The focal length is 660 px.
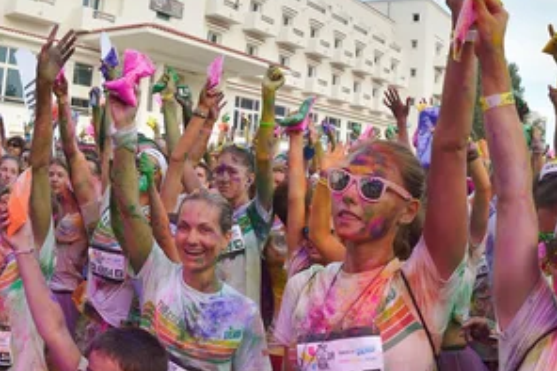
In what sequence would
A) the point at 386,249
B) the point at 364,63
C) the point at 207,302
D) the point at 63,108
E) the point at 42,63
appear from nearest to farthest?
the point at 386,249 → the point at 207,302 → the point at 42,63 → the point at 63,108 → the point at 364,63

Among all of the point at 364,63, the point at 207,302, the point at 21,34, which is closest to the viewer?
the point at 207,302

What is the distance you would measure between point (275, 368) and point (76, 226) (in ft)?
6.93

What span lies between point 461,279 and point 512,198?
0.38 m

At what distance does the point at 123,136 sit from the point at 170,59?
102 feet

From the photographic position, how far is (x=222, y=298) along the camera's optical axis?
108 inches

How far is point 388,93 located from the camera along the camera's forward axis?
415cm

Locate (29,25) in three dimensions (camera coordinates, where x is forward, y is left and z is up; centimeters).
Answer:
(3169, 1083, 708)

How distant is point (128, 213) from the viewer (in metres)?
2.91

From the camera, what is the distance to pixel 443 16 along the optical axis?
2356 inches

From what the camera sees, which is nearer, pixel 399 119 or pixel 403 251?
pixel 403 251

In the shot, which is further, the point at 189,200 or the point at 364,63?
the point at 364,63

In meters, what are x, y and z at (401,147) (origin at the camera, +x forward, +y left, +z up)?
(2.08, -0.39, 0.12)

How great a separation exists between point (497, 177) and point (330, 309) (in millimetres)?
674

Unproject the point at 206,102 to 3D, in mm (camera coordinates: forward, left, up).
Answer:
(3561, 363, 430)

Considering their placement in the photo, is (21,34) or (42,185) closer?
(42,185)

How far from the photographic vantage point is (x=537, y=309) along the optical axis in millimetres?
1620

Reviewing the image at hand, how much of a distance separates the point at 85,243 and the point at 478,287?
2.78 meters

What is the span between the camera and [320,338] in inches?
78.9

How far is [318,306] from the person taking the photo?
2.07 m

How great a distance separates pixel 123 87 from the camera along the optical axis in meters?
2.92

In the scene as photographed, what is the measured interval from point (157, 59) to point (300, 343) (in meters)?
31.9

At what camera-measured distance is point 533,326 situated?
63.5 inches
